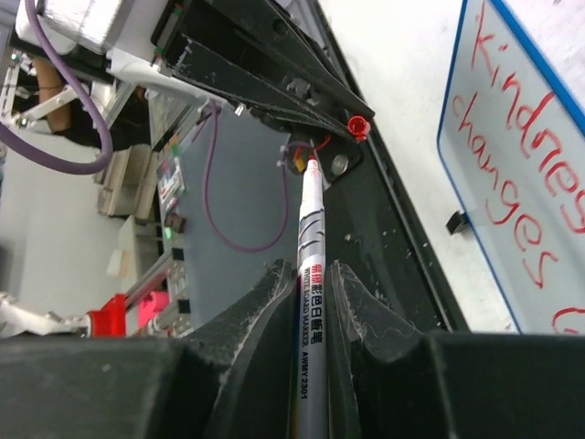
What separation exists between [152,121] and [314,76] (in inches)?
41.34

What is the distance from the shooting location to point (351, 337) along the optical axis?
7.6 cm

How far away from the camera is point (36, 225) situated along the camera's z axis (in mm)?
2437

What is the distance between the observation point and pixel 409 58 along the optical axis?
0.52 meters

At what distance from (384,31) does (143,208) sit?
2.40 metres

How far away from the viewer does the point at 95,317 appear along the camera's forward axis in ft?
3.26

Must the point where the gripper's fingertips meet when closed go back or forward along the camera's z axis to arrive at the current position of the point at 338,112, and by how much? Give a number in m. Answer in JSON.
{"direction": "forward", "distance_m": 0.107}

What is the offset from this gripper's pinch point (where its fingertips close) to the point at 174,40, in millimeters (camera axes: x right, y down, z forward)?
(-70, -113, 65)

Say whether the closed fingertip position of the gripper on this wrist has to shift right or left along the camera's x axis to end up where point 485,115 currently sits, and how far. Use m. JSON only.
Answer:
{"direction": "right", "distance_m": 0.143}

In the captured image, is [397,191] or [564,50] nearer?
[564,50]

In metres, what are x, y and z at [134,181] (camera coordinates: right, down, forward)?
(-1.045, -0.253, 2.714)

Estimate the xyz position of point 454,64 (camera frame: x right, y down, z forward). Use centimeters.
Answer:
(13.9, -13.3, 33.0)

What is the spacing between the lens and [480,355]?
0.100 feet

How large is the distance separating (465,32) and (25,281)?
97.37 inches

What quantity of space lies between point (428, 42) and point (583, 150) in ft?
1.18

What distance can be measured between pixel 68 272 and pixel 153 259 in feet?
1.52

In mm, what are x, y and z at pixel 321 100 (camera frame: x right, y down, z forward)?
(19, -76, 253)

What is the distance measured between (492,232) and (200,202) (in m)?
0.65

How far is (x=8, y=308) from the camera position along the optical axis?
3.377ft

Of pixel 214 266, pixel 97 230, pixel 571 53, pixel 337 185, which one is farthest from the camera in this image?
pixel 97 230

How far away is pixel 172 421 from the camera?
0.102 feet

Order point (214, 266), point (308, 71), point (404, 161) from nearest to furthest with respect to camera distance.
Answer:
1. point (308, 71)
2. point (404, 161)
3. point (214, 266)

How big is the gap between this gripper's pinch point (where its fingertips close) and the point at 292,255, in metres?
0.47

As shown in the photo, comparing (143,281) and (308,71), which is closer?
(308,71)

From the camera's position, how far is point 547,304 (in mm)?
279

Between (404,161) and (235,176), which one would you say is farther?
(235,176)

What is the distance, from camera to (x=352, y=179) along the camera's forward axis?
558mm
